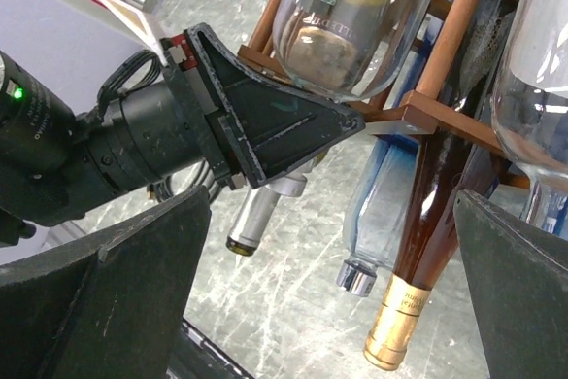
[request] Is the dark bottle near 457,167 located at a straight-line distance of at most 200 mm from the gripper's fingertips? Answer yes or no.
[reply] Yes.
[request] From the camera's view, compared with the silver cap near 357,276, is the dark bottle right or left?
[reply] right
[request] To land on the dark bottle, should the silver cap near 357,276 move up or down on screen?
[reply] up
